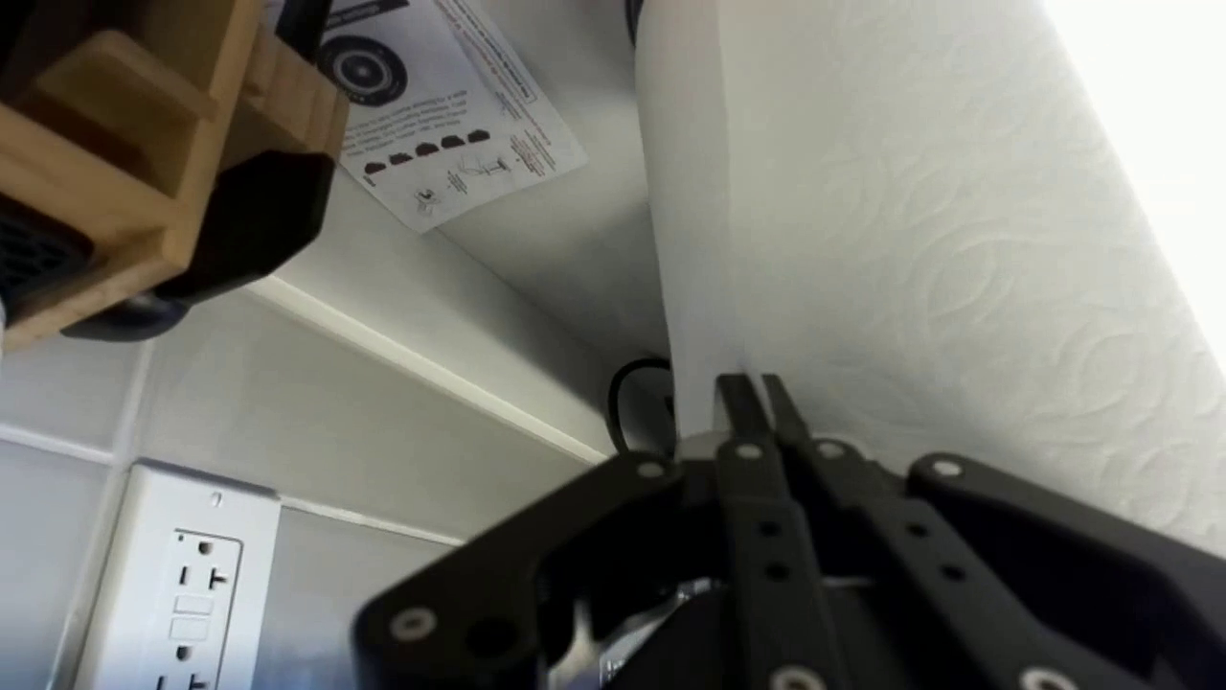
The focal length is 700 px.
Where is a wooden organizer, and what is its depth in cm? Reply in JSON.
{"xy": [172, 99], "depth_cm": 18.5}
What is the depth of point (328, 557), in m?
0.36
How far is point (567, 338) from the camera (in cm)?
61.8
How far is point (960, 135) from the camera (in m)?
0.19
